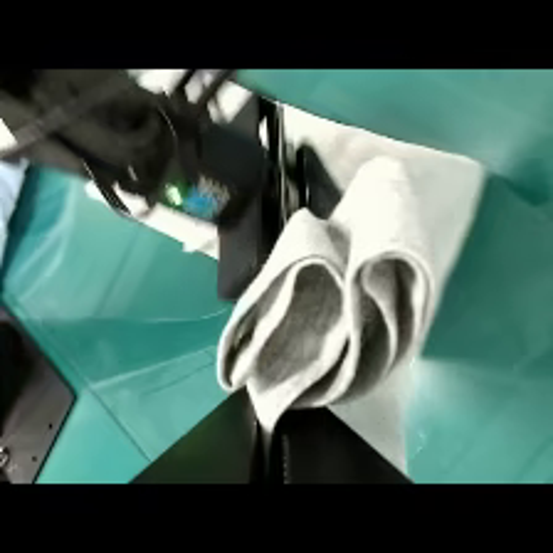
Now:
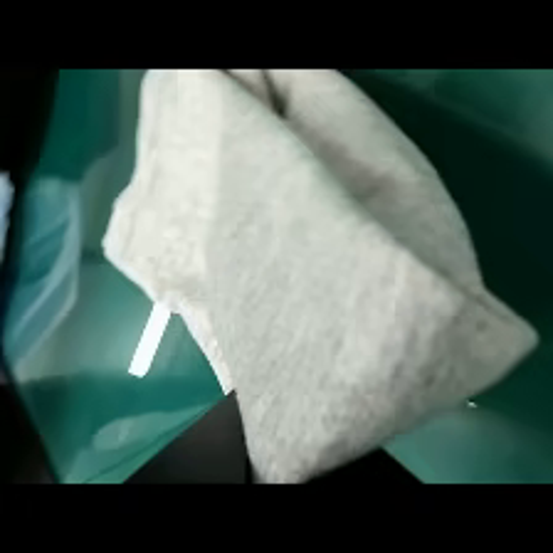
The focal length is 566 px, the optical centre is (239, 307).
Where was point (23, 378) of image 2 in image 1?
[27, 317]
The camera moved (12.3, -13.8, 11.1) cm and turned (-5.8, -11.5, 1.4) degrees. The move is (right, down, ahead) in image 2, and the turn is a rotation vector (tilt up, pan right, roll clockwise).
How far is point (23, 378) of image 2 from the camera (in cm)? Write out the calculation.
Same point in image 1: (27, 317)
Lens distortion: small
Corrected for the turn = (27, 317) rotated by (5.8, 11.5, -1.4) degrees = (148, 264)
Disparity in x = 148 - 23 = 125 px
Pixels from centre = 148 - 239 = -91 px
Depth = (focal length × move right - pixels from centre × move ahead) / disparity = (566 × 12.3 - (-91) × 11.1) / 125 = (6961.8 - (-1010.1)) / 125 = 7971.9 / 125 = 63.8 cm
